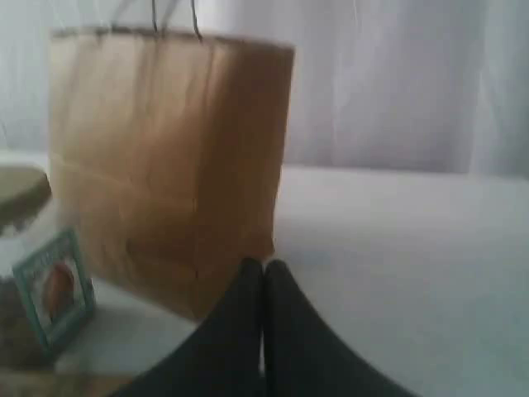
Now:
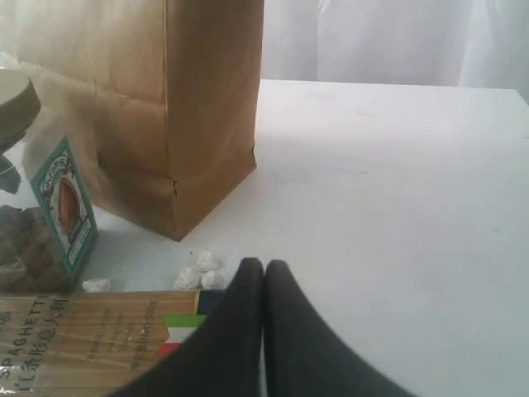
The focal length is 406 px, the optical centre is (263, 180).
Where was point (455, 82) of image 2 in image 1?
[465, 169]
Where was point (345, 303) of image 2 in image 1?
out of view
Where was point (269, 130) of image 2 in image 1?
[287, 213]
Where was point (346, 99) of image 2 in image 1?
[360, 185]
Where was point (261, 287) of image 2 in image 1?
on the gripper
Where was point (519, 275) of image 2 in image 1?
out of view
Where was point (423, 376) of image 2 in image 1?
out of view
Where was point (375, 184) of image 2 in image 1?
[390, 271]
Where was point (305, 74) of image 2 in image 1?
[321, 159]
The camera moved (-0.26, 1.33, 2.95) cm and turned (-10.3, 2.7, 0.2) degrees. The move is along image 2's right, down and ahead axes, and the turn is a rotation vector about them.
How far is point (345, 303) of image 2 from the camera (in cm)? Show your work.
In image 1: out of view, so can't triangulate
Estimated depth ≈ 31.4 cm
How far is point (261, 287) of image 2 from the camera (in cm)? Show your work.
In image 1: it moves with the camera, so can't triangulate
Estimated depth ≈ 9.7 cm
